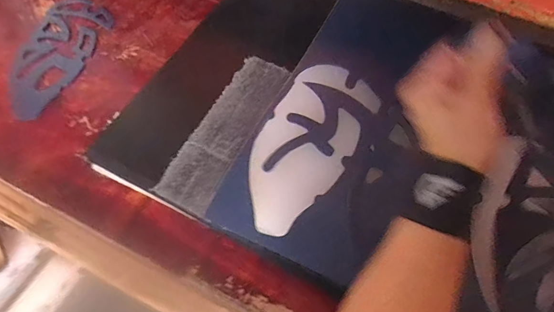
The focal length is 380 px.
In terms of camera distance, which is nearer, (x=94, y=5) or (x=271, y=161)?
(x=271, y=161)

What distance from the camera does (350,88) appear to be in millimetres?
469

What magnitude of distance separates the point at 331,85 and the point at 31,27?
18.59 inches

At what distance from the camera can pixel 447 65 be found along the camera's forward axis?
27.3 cm

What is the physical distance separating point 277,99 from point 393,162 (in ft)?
0.520

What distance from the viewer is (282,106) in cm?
45.9

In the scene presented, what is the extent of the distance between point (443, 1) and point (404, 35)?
0.066 m

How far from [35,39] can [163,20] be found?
0.625 feet

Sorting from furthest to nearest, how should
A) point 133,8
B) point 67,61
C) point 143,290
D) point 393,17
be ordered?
point 133,8, point 67,61, point 393,17, point 143,290

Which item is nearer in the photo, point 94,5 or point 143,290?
point 143,290

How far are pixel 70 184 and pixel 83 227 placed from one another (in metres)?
0.072

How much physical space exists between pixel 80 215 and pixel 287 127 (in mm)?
257

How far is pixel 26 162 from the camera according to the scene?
479 millimetres

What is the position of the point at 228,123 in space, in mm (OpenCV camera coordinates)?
(-62, -43, 496)

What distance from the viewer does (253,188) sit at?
1.335ft

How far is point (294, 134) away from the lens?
0.441 meters

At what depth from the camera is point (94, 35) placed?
582mm

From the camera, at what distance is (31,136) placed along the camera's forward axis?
19.53 inches

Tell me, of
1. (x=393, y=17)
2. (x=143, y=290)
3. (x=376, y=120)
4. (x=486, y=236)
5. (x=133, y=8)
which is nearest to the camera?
(x=486, y=236)

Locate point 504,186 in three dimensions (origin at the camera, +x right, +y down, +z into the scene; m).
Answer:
(0.198, 0.026, 0.324)

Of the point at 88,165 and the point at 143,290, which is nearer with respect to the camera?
the point at 143,290

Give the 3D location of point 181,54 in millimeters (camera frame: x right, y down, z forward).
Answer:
(-143, -152, 575)

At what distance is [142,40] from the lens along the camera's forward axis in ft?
1.909
